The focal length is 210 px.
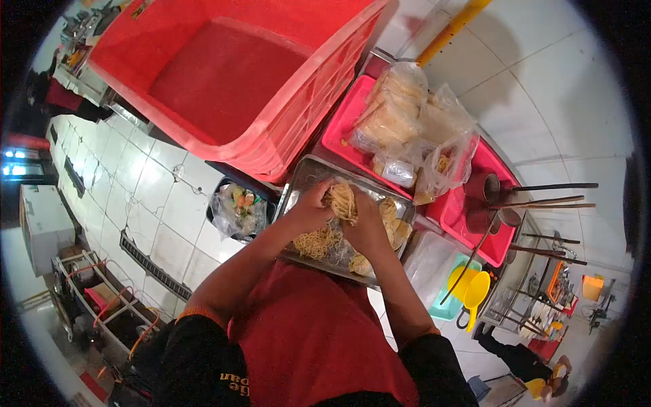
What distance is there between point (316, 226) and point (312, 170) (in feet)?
0.708

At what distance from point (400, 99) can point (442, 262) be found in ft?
1.616

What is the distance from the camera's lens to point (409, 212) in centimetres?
60.4

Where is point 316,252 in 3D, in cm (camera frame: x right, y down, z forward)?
(-1.2, 13.3, 57.7)

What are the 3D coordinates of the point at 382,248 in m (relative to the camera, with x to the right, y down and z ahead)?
(0.117, 0.083, 0.383)

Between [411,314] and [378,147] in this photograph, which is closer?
[411,314]

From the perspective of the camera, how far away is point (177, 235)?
1334 millimetres

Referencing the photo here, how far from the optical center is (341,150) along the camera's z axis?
1.907 ft

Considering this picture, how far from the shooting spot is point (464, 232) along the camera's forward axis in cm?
63.8

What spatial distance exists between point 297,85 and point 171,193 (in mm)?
1618

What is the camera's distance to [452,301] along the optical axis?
66.6 centimetres

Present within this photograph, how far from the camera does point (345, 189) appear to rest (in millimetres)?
410

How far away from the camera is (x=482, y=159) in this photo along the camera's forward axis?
542 mm

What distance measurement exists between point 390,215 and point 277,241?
0.322 meters

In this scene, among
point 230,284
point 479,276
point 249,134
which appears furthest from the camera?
point 479,276

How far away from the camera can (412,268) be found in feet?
1.828

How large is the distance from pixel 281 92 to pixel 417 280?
2.008ft

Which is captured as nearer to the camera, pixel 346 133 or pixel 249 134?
pixel 249 134

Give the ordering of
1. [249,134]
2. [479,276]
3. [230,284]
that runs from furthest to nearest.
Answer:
[479,276] > [230,284] > [249,134]

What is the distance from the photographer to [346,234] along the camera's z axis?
1.355 feet

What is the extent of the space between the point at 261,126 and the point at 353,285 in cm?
49.7

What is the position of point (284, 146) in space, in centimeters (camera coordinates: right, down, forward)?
(-7.2, -11.4, 39.8)
